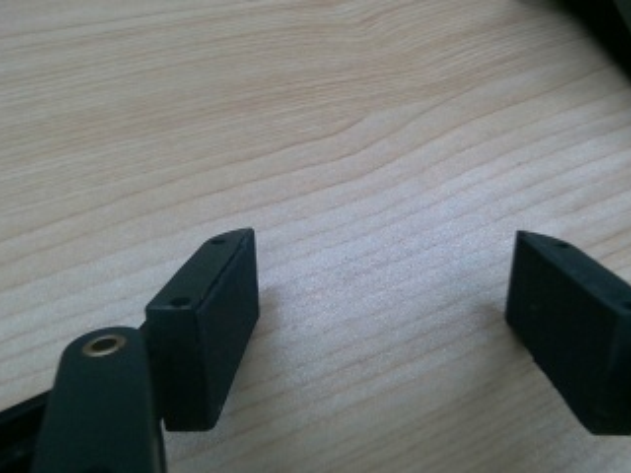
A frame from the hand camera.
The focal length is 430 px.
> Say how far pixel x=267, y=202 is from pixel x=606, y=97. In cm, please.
12.3 centimeters
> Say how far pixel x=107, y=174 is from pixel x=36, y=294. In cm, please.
4.0 centimeters
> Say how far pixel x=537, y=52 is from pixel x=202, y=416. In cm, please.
16.5 centimeters
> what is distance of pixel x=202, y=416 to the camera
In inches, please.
2.8 inches
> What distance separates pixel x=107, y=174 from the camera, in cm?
13.5 centimeters
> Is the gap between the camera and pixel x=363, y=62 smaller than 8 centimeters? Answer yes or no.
no
